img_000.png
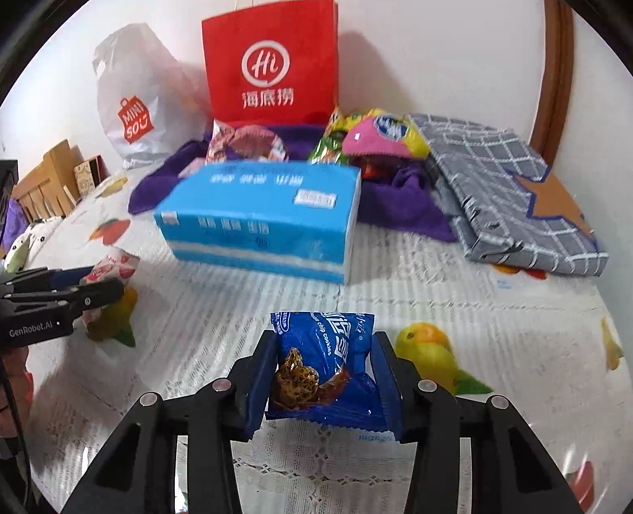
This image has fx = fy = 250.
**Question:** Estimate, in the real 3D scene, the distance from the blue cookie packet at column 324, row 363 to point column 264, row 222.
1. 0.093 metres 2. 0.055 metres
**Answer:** 1. 0.093 metres

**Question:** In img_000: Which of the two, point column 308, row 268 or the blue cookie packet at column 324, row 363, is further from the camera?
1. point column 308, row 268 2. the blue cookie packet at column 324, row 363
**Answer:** 1. point column 308, row 268

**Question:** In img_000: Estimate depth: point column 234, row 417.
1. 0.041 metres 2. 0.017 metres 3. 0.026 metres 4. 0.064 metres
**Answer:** 4. 0.064 metres

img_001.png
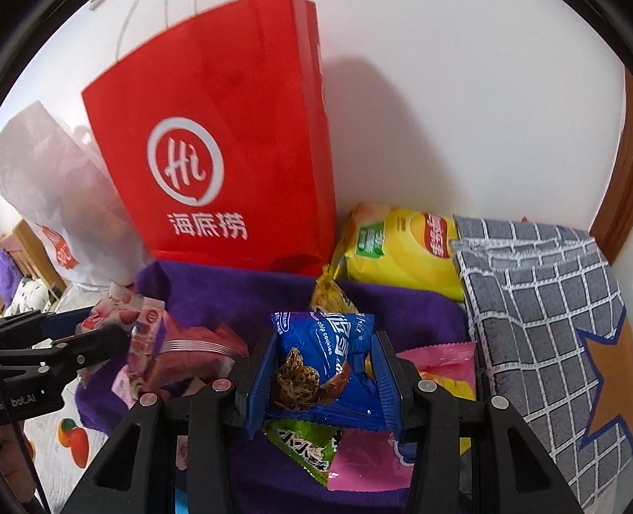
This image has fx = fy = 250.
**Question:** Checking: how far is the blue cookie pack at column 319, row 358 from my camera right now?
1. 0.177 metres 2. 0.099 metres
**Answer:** 2. 0.099 metres

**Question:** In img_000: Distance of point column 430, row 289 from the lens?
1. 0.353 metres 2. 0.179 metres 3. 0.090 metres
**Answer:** 2. 0.179 metres

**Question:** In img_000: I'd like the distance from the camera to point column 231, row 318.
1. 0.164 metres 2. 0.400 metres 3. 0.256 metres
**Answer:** 1. 0.164 metres

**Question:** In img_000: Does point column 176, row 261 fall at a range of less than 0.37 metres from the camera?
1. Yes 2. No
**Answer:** 1. Yes

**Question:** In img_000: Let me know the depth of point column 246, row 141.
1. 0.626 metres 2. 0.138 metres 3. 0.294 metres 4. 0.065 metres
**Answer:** 3. 0.294 metres

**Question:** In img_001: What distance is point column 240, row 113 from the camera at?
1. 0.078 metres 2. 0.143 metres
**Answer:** 2. 0.143 metres

